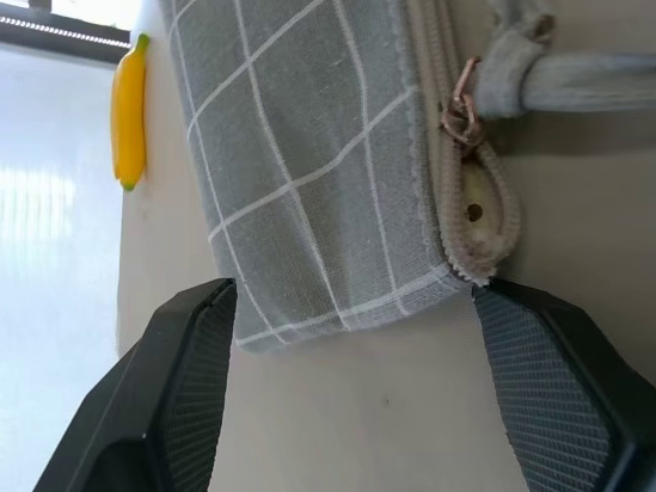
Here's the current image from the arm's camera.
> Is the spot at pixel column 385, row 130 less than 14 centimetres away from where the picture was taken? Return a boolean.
True
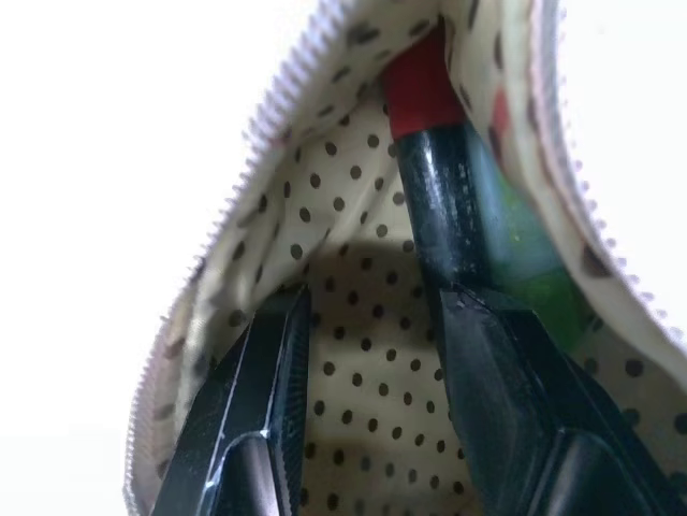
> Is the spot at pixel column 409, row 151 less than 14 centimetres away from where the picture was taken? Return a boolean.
True
